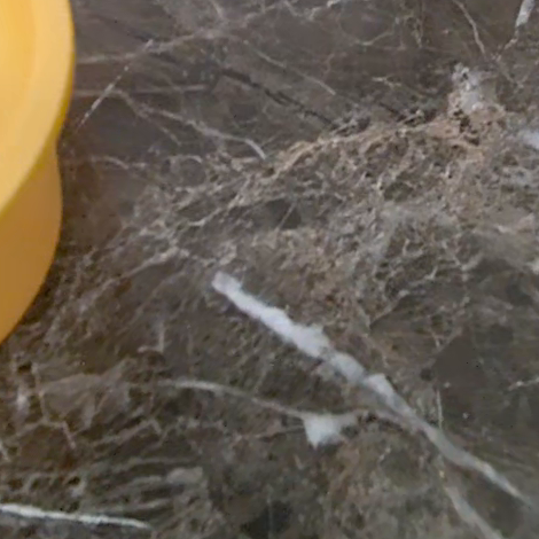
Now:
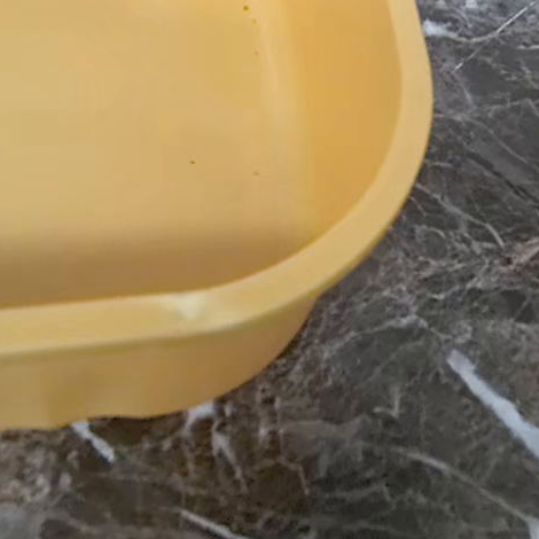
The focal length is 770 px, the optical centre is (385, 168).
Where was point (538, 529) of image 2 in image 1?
[313, 422]
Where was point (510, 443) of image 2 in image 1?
[281, 348]
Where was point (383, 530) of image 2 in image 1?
[156, 461]
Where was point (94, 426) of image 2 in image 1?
out of view
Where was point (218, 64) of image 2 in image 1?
out of view
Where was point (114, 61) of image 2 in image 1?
out of view
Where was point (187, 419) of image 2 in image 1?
out of view
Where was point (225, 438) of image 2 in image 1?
out of view
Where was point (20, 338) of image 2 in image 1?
out of view
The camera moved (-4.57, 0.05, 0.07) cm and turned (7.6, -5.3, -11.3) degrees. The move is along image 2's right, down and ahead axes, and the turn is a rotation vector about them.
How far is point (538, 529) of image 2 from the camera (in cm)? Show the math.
Same point in image 1: (313, 422)
Lens distortion: small, but non-square pixels can throw off triangulation
Depth by eye: about 16.5 cm
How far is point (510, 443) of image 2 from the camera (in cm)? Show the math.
Same point in image 1: (281, 348)
Lens distortion: small, but non-square pixels can throw off triangulation
Depth by eye: about 17.4 cm
